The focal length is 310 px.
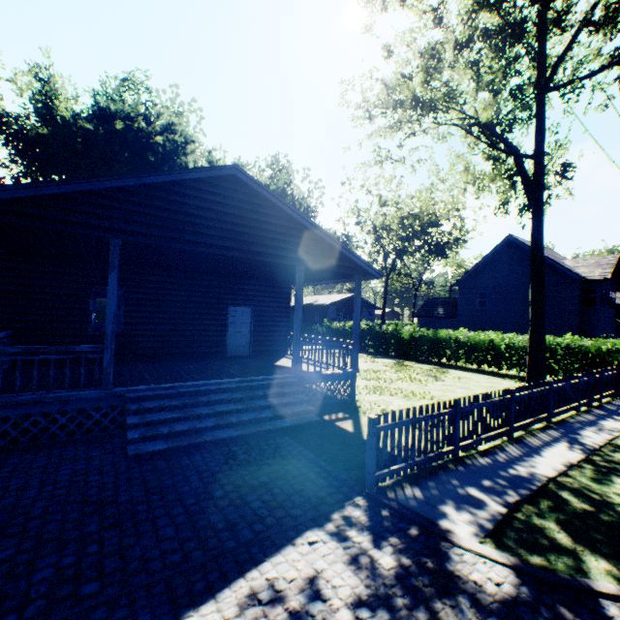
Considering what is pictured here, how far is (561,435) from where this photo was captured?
8102mm

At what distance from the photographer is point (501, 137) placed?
56.0 feet

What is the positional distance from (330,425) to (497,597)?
5.27m

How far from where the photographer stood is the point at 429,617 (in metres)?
3.02

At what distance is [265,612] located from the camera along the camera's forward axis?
9.87 feet

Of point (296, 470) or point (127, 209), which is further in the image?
point (127, 209)

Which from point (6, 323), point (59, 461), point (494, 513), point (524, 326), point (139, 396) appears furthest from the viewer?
point (524, 326)

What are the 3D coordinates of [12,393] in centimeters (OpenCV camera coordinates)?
(-639, 180, 665)

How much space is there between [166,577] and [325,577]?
174cm

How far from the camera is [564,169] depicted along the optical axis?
49.2 ft

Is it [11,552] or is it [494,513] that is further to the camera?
[494,513]

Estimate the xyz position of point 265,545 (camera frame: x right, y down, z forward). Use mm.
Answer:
(-557, 2983, 3920)

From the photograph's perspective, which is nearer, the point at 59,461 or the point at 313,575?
the point at 313,575

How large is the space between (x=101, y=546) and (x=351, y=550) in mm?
3070

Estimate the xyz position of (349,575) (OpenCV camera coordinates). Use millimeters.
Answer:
(440, 2981, 3475)

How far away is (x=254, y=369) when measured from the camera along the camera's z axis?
10734 mm

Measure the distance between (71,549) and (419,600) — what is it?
13.3ft

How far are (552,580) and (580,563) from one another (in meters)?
0.61

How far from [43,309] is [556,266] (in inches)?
1315

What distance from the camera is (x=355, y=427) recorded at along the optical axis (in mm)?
8289

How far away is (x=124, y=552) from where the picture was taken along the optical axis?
372 cm

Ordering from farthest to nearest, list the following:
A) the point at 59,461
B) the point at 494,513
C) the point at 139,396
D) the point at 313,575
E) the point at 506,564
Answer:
the point at 139,396 > the point at 59,461 > the point at 494,513 > the point at 506,564 > the point at 313,575

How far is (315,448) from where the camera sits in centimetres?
691
